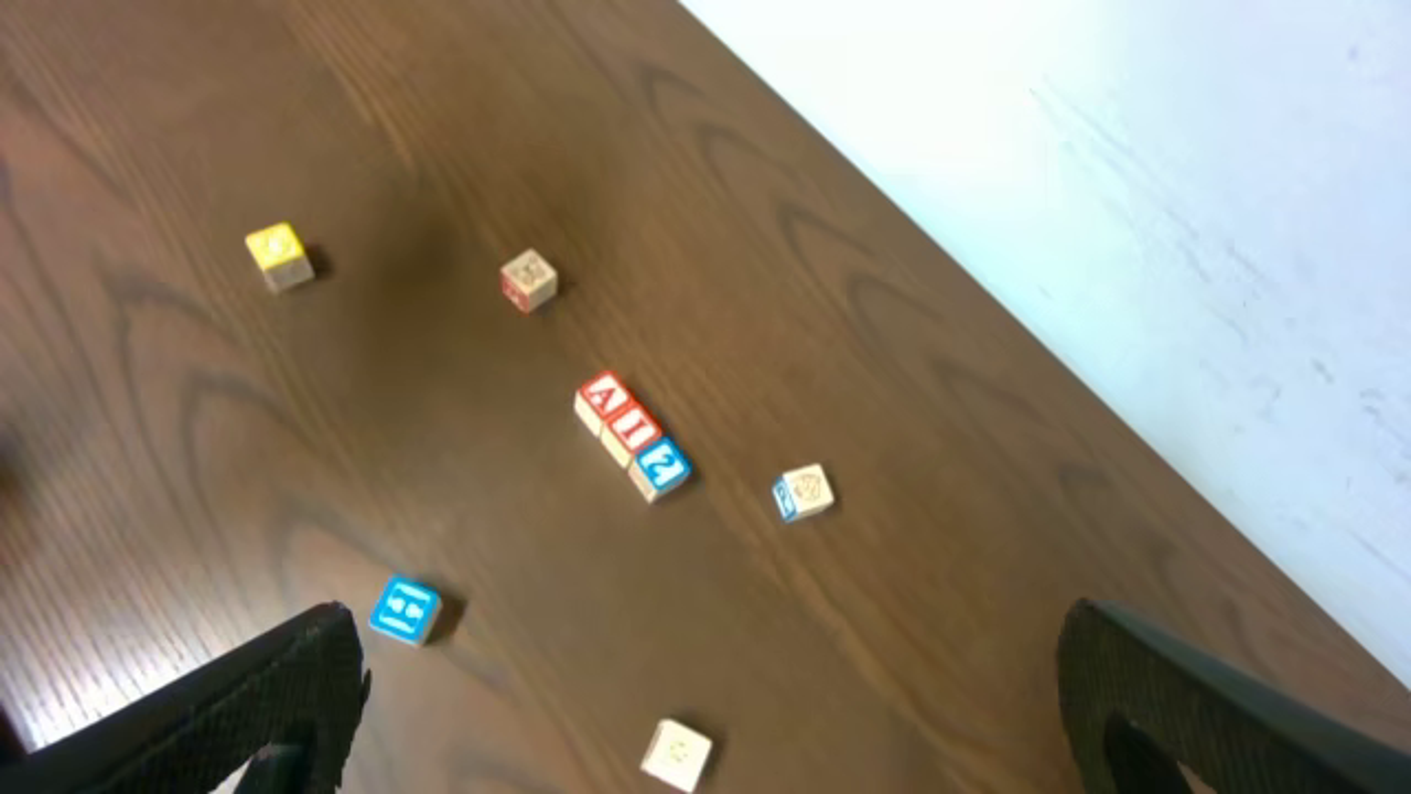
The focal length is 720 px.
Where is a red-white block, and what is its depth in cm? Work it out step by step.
Pixel: (605, 395)
Endpoints: (582, 421), (621, 382)
Span in pixels = sqrt((621 - 582)^2 + (421 - 382)^2) = 55 px
Physical span ≈ 4.0 cm
Depth = focal length * physical span / span in pixels = 720 * 4.0 / 55 = 52.4 cm
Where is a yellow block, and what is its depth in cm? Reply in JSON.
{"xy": [276, 245], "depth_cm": 49.9}
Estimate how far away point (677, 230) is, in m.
0.62
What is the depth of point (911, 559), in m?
0.54
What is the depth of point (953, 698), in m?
0.50
